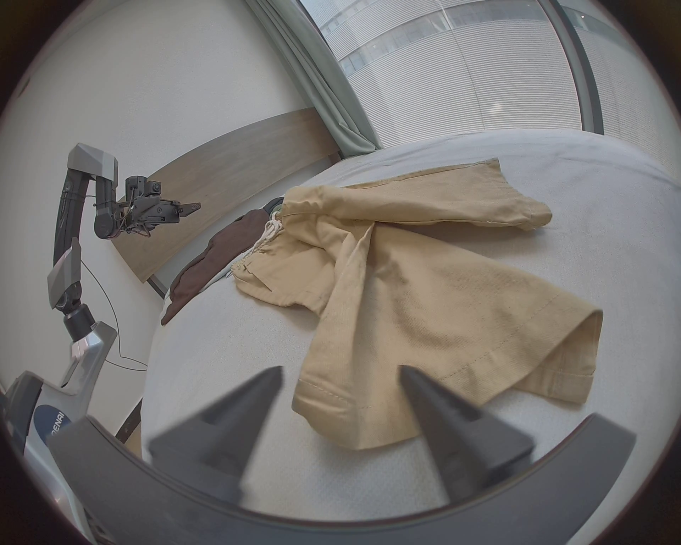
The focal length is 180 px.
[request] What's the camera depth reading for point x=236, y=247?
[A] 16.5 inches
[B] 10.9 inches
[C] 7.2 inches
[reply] A
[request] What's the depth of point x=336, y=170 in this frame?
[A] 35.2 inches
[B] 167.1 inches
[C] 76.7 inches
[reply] A
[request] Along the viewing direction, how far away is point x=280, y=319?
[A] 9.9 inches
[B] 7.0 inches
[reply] B
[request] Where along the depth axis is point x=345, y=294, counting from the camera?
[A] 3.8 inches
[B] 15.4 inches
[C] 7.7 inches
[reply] A
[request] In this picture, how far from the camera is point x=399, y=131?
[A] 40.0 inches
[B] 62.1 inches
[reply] A
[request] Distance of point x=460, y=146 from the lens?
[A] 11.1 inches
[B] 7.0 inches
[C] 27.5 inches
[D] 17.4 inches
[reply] D
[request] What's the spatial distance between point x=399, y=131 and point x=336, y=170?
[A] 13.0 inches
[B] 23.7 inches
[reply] B
